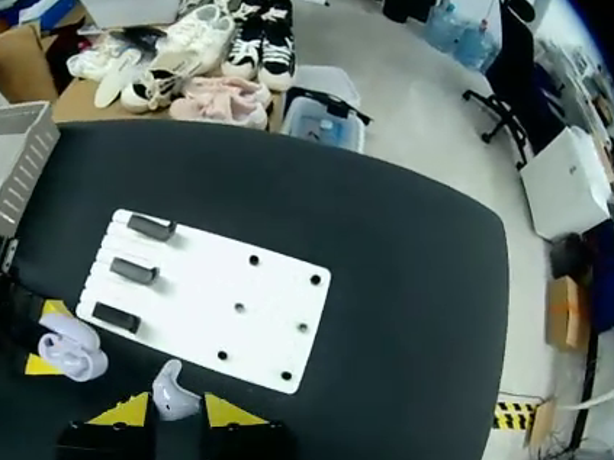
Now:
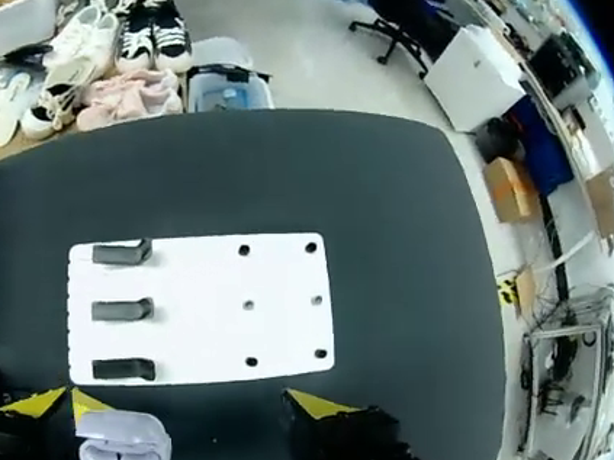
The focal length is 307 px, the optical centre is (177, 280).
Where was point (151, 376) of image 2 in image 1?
[134, 330]
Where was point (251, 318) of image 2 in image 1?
[238, 319]
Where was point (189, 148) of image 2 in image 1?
[243, 160]
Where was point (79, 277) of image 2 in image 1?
[113, 235]
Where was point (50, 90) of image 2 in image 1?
[152, 72]
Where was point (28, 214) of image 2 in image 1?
[94, 172]
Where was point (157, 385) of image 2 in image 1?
[140, 343]
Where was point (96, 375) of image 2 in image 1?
[94, 313]
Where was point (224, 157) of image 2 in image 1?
[270, 176]
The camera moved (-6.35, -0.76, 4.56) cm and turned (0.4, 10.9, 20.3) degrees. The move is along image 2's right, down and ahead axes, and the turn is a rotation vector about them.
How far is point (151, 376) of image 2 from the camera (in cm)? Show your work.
Same point in image 1: (134, 330)
Lens distortion: small
Corrected for the turn = (134, 330) rotated by (-0.4, -10.9, -20.3) degrees = (95, 357)
Shift in x = 95 − 151 = -56 px
Pixels from centre = 95 − 177 = -82 px
Depth = (focal length × move right − pixels from centre × move ahead) ÷ shift = (307 × (-6.35) − (-82) × 4.56) ÷ (-56) = (-1949.45 − (-373.92)) ÷ (-56) = -1575.53 ÷ (-56) = 28.1 cm
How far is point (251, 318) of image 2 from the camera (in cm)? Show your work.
Same point in image 1: (238, 319)
Lens distortion: small
Corrected for the turn = (238, 319) rotated by (-0.4, -10.9, -20.3) degrees = (190, 307)
Shift in x = 190 − 251 = -61 px
Pixels from centre = 190 − 177 = 13 px
Depth = (focal length × move right − pixels from centre × move ahead) ÷ shift = (307 × (-6.35) − 13 × 4.56) ÷ (-61) = (-1949.45 − 59.28) ÷ (-61) = -2008.73 ÷ (-61) = 32.9 cm
